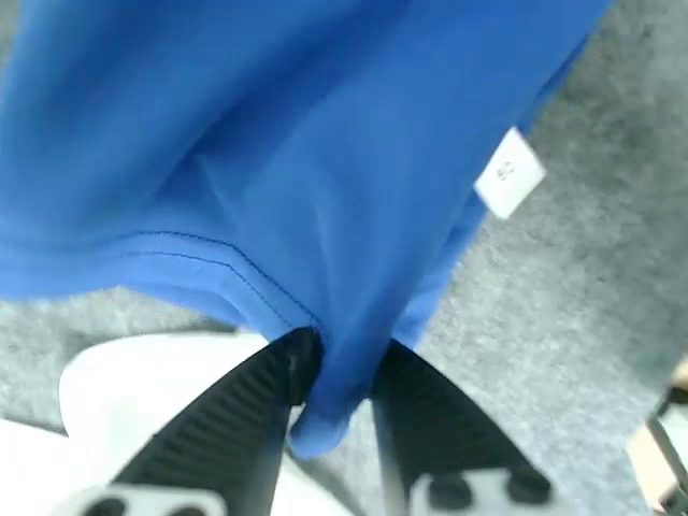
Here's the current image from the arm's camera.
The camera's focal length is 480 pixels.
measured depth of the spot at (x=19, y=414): 181 mm.
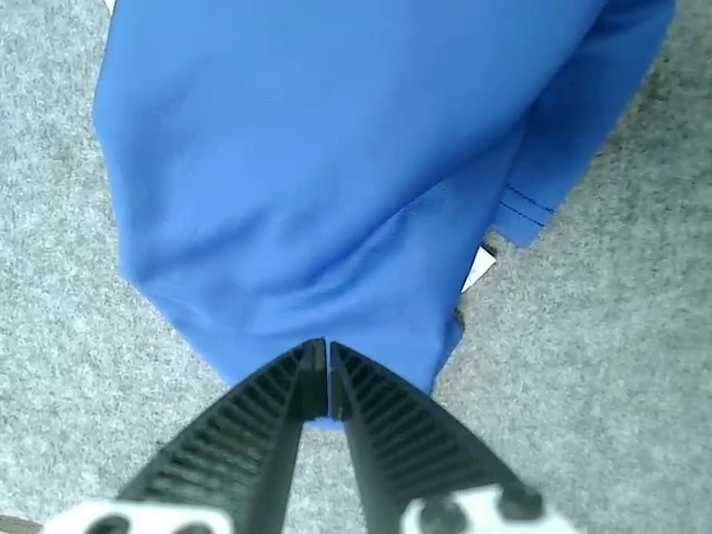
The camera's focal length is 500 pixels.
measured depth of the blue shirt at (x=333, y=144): 181 mm.
